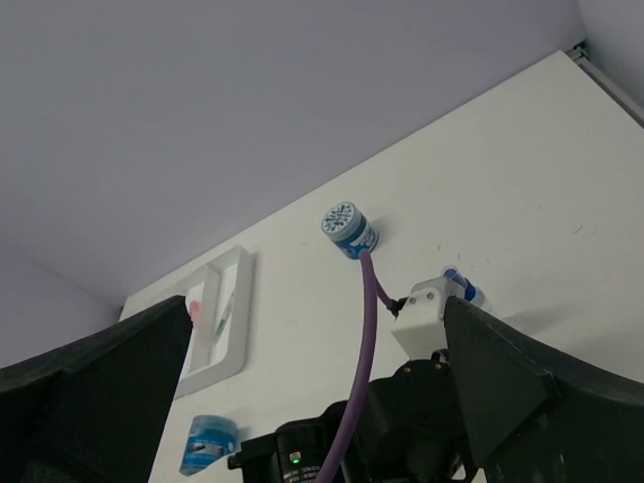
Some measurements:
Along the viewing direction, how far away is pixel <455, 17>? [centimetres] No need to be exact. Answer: 70 centimetres
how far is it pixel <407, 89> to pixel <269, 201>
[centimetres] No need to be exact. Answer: 36 centimetres
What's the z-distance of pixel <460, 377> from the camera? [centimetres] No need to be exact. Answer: 13 centimetres
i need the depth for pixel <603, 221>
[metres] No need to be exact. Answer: 0.50 metres
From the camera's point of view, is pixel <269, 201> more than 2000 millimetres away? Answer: no
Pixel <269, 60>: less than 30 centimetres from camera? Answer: no
